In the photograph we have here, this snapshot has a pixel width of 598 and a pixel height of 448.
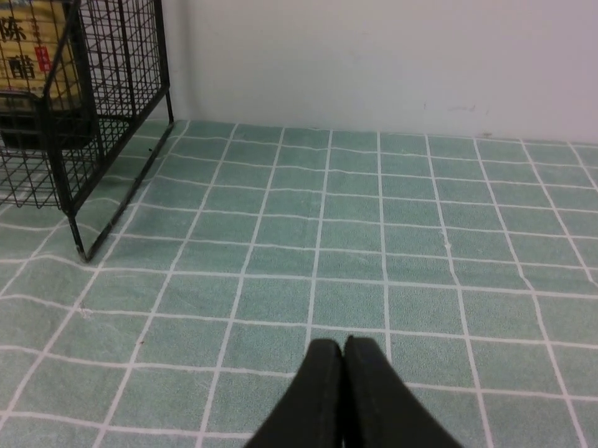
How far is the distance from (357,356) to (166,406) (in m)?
0.218

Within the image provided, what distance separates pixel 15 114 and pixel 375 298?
283mm

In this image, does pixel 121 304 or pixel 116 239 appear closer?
pixel 121 304

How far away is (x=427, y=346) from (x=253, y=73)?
1.101ft

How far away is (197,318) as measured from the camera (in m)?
0.348

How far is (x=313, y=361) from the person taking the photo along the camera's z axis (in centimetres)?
10.2

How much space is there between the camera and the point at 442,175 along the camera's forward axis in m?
0.503

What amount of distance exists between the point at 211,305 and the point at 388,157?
25.0 cm

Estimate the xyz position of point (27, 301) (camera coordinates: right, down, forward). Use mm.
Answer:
(-168, 48, 359)

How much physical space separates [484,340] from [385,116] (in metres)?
0.295

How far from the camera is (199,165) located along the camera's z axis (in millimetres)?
513

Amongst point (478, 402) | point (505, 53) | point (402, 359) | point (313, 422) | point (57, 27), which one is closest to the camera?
point (313, 422)

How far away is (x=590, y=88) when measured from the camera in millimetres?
528

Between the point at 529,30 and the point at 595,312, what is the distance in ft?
0.902

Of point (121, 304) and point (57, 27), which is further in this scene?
point (57, 27)

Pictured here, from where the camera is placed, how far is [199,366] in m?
0.316

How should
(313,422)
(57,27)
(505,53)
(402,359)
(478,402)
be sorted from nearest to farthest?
(313,422), (478,402), (402,359), (57,27), (505,53)

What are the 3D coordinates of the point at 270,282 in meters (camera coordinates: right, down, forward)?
(-0.019, 0.039, 0.377)

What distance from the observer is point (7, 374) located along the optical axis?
1.018 feet

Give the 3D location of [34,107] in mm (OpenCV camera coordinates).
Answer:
(-152, -67, 335)

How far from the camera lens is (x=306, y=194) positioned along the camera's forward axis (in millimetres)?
473

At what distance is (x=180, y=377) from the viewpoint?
309 mm

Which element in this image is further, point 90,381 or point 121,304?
point 121,304
